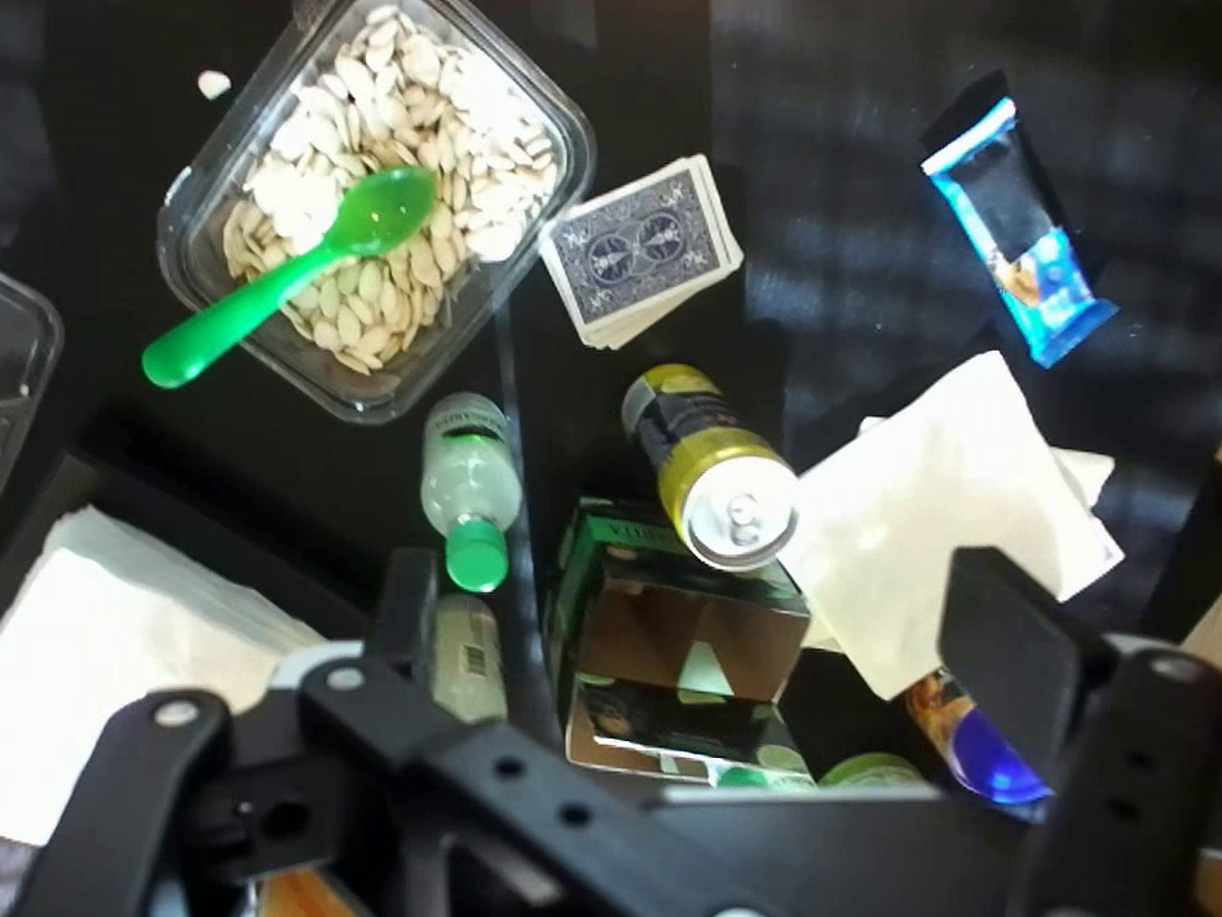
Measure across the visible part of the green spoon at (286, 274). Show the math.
Real size ≈ 16.0 cm
Edge pixels: (142, 368), (435, 177)
Size in the image = √((435 - 142)² + (368 - 177)²) = 350 px
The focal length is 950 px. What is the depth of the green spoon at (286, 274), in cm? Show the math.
Depth = focal length × real size / size in the image = 950 × 16.0 / 350 = 43.4 cm
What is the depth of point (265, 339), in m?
0.49
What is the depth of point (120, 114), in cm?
47.3
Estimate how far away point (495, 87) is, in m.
0.43
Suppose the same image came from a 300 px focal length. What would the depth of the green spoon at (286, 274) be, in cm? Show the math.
Depth = focal length × real size / size in the image = 300 × 16.0 / 350 = 13.7 cm
